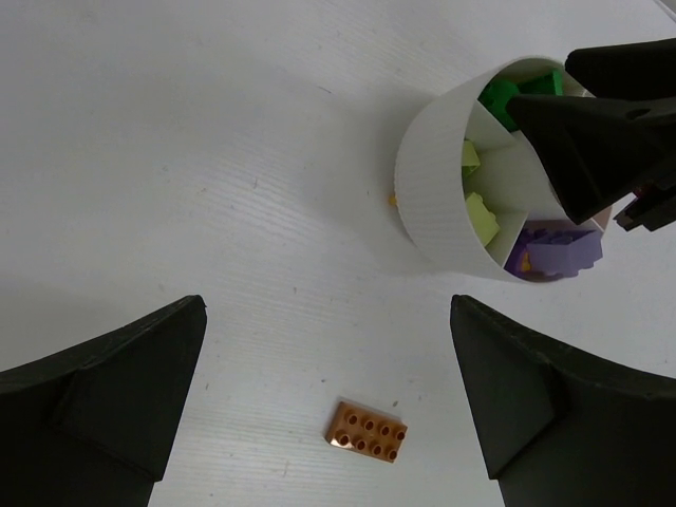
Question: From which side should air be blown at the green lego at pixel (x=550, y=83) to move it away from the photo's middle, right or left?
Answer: left

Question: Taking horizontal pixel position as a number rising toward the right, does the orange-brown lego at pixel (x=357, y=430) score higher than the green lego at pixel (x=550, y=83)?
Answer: no

